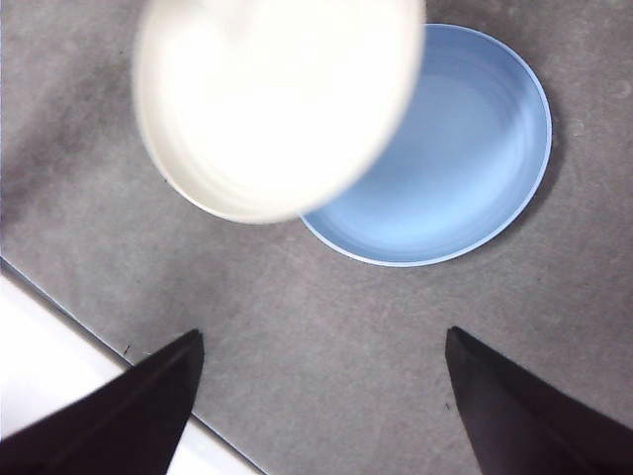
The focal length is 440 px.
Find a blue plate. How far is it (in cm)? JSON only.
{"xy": [454, 158], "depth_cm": 34.3}
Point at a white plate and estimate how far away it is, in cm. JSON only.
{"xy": [276, 99], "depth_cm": 28.5}
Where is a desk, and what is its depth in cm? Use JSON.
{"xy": [327, 327], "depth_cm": 33.9}
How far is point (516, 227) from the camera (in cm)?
32.0
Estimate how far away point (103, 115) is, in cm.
47.3
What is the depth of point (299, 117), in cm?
27.9
